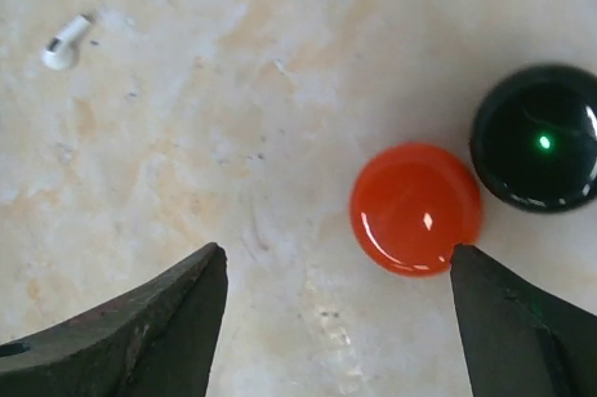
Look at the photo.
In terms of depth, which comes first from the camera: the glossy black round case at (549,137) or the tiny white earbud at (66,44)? glossy black round case
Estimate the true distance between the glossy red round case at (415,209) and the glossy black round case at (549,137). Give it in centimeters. 5.0
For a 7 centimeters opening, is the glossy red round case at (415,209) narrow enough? Yes.
